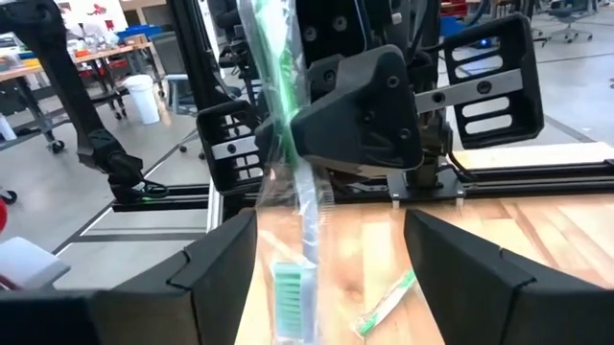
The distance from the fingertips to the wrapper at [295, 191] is 19 millimeters.
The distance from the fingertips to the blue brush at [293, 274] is 23 millimeters.
